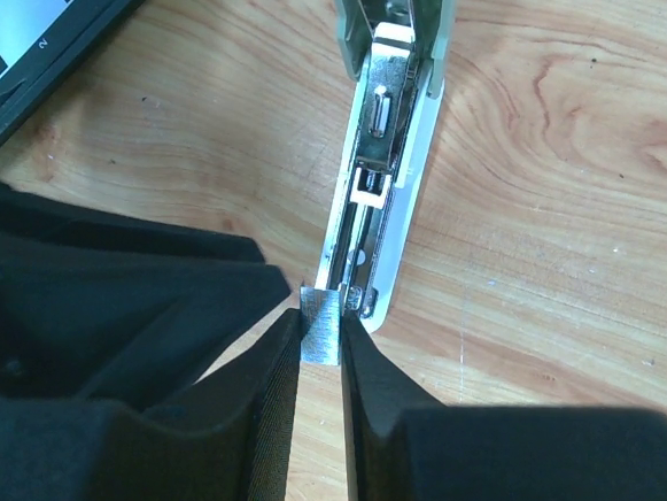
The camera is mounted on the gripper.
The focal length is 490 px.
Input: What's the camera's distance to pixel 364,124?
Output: 14.3 centimetres
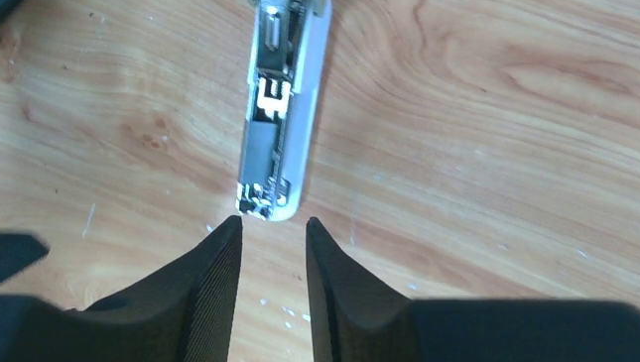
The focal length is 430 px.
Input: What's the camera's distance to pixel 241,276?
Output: 22.3 centimetres
